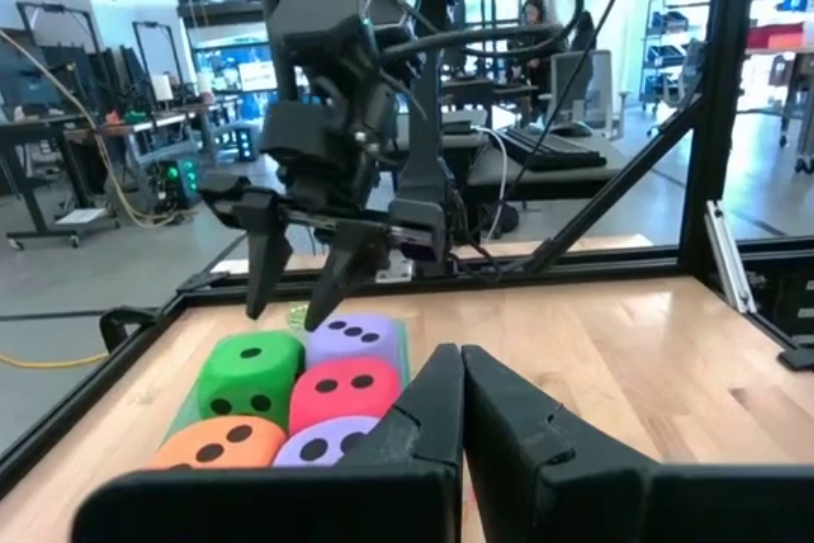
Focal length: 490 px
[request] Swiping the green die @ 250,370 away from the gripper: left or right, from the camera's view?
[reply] left
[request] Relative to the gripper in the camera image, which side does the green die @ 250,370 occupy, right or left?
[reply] left
